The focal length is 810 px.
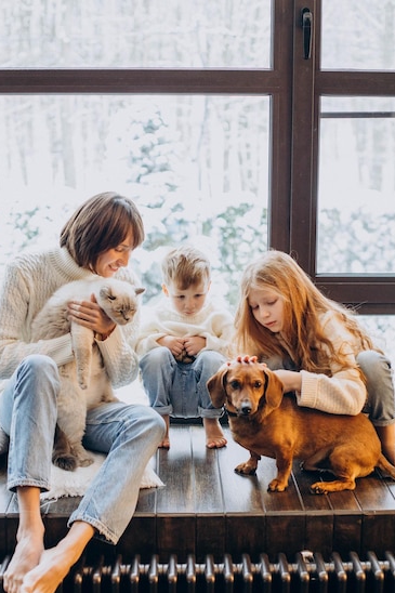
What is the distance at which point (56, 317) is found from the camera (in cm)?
224

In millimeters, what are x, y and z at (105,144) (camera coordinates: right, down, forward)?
(-307, -508, 2695)

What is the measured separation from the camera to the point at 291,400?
7.38 feet

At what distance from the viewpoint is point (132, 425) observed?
219 centimetres

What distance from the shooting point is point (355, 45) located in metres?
2.68

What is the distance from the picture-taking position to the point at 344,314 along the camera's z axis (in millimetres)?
2403

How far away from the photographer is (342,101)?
8.85ft

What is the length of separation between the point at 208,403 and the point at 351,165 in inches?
37.6

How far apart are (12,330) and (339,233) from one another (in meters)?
1.16

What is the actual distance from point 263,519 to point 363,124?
1376 millimetres

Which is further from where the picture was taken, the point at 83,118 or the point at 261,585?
the point at 83,118

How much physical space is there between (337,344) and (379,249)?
634mm

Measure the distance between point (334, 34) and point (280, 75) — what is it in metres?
0.23

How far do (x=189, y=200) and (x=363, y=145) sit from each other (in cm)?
61

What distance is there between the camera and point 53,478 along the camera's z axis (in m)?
2.19

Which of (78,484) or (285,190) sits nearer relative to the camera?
(78,484)

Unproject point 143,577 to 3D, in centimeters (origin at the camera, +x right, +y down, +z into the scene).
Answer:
(-14, 73, 208)

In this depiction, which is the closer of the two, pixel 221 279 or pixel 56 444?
pixel 56 444

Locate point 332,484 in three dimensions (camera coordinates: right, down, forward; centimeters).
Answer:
(37, 51, 219)

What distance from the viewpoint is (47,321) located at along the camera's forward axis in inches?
88.3

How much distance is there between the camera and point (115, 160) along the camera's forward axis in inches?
106
